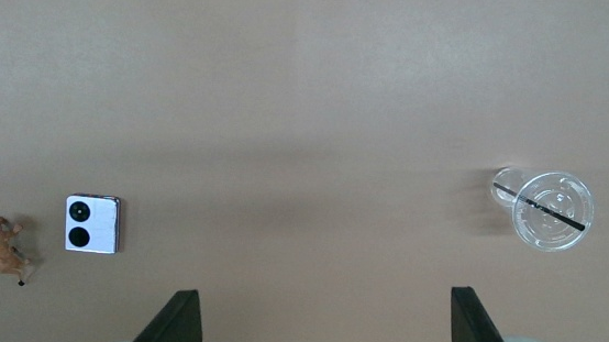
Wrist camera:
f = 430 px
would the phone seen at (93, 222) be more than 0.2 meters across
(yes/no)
no
